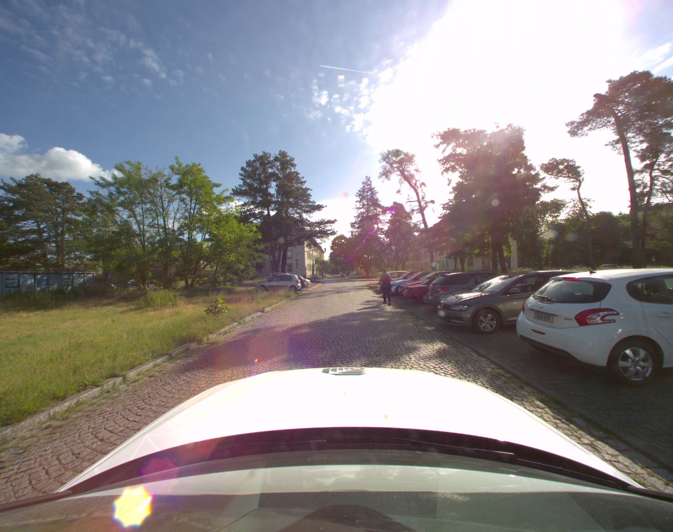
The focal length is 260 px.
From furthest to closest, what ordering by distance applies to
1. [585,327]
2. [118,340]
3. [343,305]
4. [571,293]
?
1. [343,305]
2. [118,340]
3. [571,293]
4. [585,327]

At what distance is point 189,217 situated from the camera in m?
20.2

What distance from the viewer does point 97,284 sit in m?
18.2

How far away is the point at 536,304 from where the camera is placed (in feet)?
14.2

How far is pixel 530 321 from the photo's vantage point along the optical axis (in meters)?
4.40

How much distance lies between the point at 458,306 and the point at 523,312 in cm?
188

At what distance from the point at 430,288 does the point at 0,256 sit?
2209 inches

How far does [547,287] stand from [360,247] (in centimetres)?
6039

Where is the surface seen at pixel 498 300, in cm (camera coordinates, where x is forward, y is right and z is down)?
(628, 391, 81)

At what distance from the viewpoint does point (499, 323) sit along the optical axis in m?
6.21

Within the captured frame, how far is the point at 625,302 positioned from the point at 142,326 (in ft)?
32.4

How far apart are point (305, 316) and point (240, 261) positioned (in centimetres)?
1337

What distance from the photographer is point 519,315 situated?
4.78 m

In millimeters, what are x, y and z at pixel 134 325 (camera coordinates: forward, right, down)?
(8094, -6180, 1781)

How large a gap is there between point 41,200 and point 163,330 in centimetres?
5678

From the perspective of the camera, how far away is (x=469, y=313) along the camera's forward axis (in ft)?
20.7

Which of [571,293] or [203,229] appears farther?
[203,229]

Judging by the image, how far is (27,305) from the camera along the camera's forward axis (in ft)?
43.0

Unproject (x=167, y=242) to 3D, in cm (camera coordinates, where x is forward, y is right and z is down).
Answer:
(1842, -1171, -160)

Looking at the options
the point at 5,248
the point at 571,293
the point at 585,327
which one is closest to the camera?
the point at 585,327

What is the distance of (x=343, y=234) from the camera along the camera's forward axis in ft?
262

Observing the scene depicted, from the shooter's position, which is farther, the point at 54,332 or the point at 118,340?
the point at 54,332

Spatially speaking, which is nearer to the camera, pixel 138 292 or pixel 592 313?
pixel 592 313
